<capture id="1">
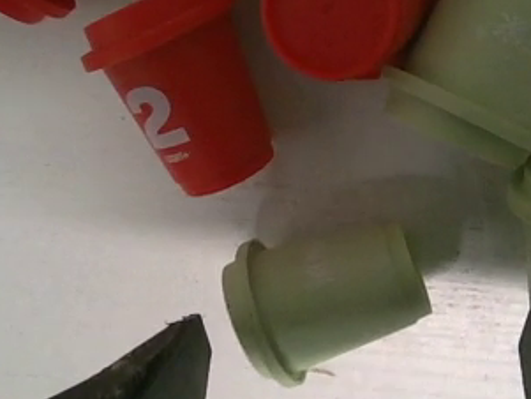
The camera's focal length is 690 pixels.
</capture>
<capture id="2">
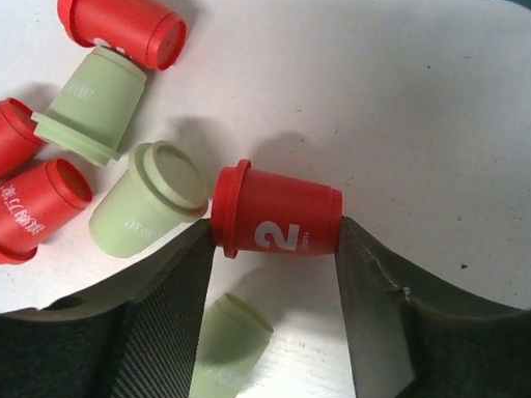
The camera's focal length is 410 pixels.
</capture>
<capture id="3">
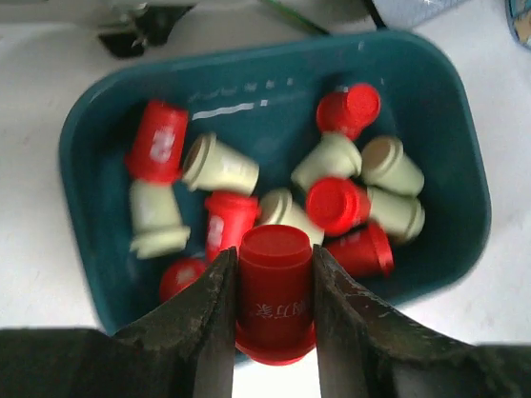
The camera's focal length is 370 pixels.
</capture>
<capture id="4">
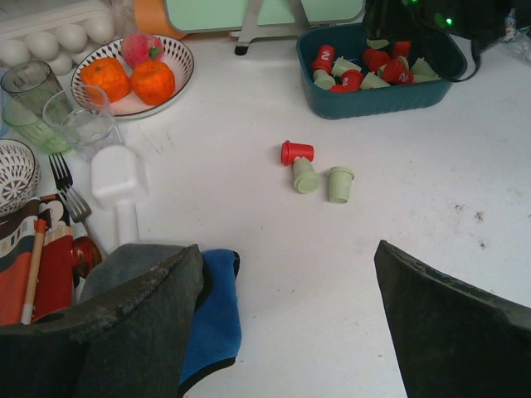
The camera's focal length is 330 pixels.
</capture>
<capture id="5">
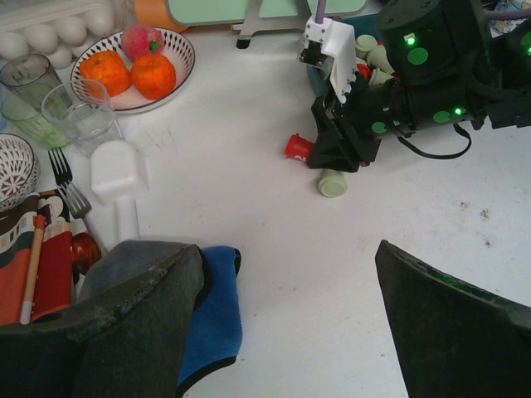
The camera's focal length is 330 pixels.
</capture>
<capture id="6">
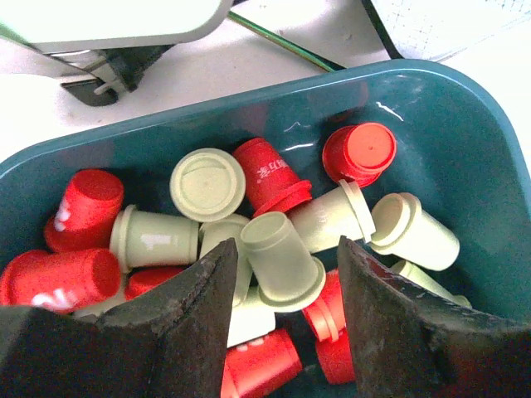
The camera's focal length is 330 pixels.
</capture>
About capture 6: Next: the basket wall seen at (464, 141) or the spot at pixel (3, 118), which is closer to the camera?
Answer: the basket wall seen at (464, 141)
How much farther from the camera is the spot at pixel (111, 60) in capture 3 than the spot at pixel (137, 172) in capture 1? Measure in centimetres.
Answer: 5.4 centimetres
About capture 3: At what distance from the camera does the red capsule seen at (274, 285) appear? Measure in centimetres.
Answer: about 12.4 centimetres
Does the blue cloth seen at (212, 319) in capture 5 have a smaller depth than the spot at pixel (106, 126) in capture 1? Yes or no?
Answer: no
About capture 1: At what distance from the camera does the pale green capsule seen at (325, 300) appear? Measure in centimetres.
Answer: about 15.4 centimetres
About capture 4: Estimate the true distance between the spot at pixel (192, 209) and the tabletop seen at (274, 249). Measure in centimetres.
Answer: about 12.7 centimetres
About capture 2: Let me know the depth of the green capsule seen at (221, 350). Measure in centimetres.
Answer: about 14.3 centimetres
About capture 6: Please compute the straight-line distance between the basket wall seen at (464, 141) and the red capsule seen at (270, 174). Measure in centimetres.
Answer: about 9.5 centimetres
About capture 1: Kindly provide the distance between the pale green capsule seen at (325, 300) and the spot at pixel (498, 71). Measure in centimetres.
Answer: about 6.2 centimetres
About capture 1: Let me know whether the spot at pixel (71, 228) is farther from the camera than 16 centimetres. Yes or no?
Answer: yes
